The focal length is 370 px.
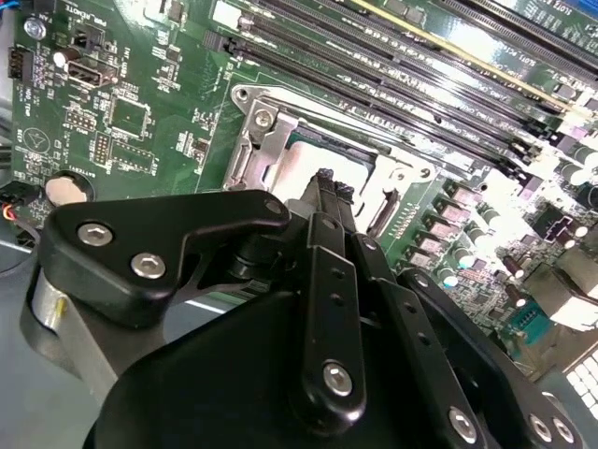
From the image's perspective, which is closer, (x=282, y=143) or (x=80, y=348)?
(x=80, y=348)

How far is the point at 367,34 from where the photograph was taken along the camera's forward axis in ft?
0.487

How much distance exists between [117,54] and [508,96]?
16.9cm

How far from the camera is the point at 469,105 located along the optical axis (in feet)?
0.530

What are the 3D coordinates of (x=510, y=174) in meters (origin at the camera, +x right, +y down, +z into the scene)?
(0.097, -0.022, 0.167)

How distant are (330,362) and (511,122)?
0.494 feet

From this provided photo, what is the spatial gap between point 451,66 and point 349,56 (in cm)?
4.3

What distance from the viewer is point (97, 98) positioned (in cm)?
16.6

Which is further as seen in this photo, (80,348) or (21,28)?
(21,28)

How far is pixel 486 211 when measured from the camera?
19.1 centimetres

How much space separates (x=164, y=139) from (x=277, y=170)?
55mm

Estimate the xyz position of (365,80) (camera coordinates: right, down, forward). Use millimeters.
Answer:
(29, -60, 158)

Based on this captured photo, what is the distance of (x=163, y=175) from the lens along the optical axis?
184 millimetres

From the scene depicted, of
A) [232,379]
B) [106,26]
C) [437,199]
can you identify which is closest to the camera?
[232,379]

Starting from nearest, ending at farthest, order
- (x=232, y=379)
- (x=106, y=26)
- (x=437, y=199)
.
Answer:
(x=232, y=379), (x=106, y=26), (x=437, y=199)

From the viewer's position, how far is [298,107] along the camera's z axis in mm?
163

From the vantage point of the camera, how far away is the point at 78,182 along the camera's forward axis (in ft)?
0.595

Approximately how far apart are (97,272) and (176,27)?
12.4 centimetres

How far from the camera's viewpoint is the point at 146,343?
69 mm

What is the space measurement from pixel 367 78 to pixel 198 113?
77 mm

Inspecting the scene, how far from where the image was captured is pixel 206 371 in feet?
0.202

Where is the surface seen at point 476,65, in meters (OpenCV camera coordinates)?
(0.075, -0.066, 0.154)

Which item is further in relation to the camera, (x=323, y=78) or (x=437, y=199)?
(x=437, y=199)
